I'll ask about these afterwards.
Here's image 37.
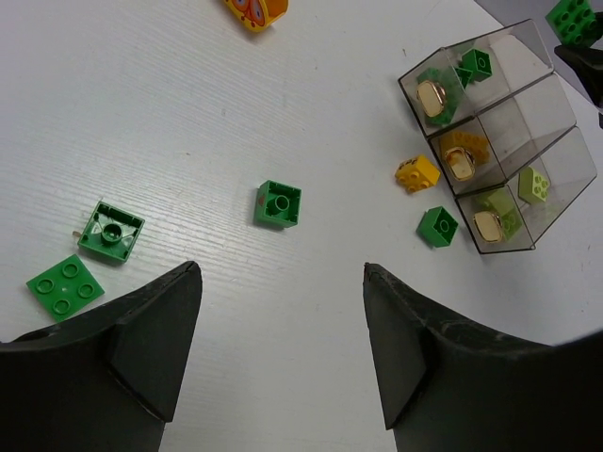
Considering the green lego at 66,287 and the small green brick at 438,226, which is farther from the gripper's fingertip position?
The small green brick
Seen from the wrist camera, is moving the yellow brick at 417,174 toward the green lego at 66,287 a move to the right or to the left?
Left
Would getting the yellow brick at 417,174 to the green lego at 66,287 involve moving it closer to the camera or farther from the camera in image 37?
Closer
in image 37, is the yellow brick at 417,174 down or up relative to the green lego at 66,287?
Up
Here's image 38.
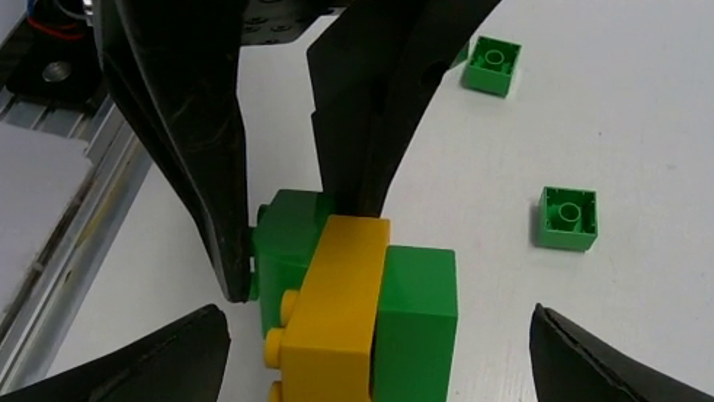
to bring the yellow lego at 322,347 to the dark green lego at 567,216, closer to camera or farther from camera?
Farther
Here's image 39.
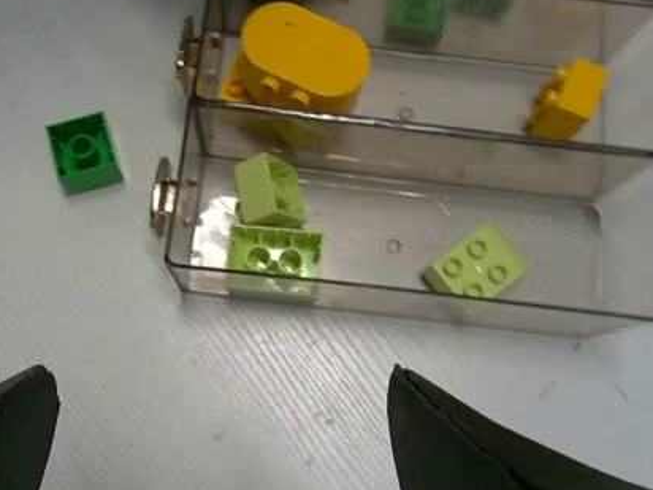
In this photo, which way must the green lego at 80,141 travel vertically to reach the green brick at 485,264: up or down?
Down
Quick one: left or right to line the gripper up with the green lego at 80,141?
Left
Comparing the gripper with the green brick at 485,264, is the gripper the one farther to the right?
Nope
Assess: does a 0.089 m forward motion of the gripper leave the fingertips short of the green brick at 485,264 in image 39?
Yep
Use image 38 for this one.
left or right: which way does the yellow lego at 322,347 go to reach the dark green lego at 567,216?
Right
